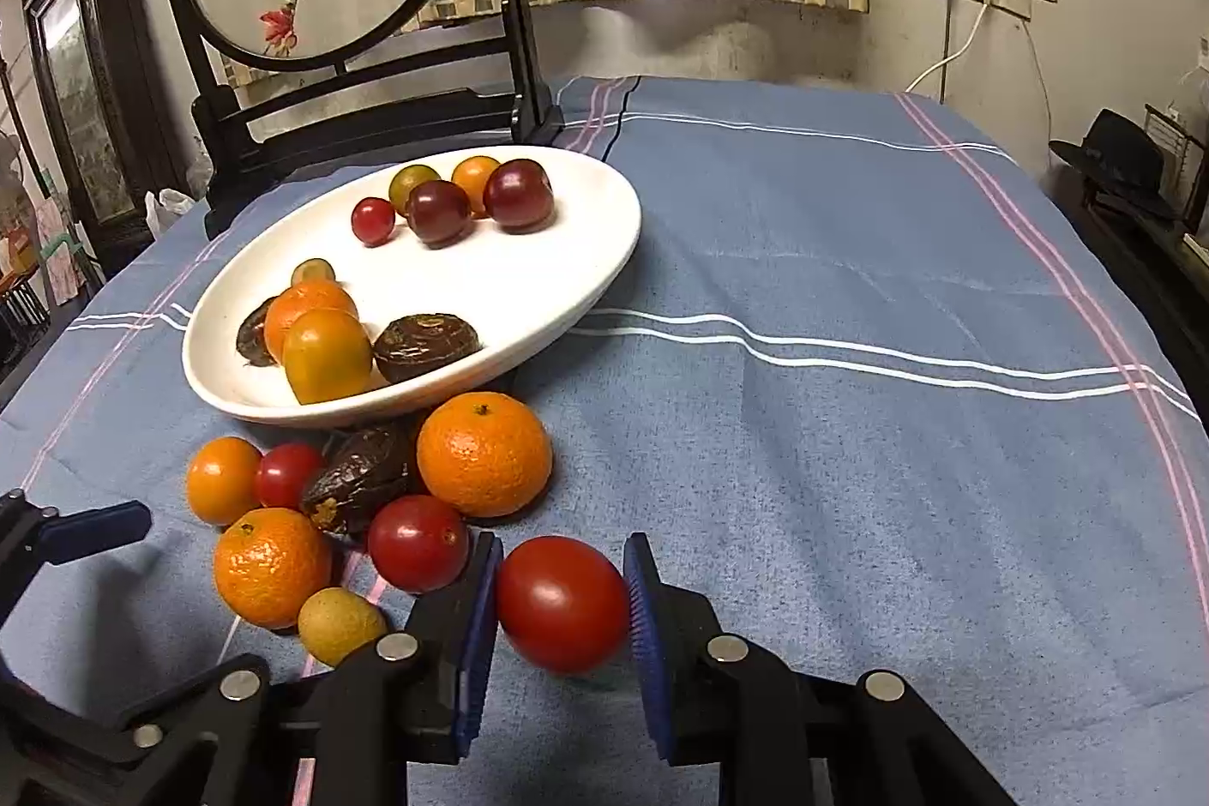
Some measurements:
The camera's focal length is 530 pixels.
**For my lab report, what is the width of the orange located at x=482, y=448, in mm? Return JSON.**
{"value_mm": 43}

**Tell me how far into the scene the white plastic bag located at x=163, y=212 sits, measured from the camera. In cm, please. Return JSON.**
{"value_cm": 94.5}

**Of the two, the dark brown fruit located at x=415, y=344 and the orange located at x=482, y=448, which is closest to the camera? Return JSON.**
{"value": "orange"}

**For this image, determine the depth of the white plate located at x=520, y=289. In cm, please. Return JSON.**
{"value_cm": 25.6}

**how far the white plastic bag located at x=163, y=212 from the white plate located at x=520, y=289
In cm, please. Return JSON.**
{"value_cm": 125.7}

